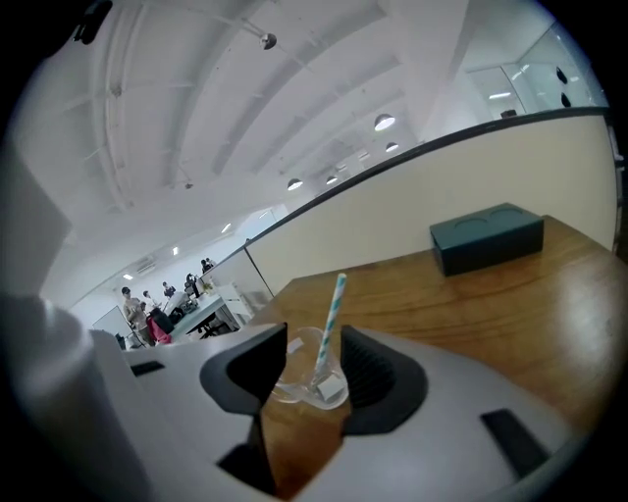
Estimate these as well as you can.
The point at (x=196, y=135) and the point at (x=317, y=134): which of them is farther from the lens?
point at (x=317, y=134)
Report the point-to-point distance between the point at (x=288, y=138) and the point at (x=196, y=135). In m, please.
2.40
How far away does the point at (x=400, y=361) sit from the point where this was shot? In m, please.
0.05
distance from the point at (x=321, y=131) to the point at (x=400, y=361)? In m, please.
5.12
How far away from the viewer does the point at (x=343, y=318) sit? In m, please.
0.31
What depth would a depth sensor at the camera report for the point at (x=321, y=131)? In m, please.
3.69
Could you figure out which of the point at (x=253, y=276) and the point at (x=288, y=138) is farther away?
point at (x=288, y=138)
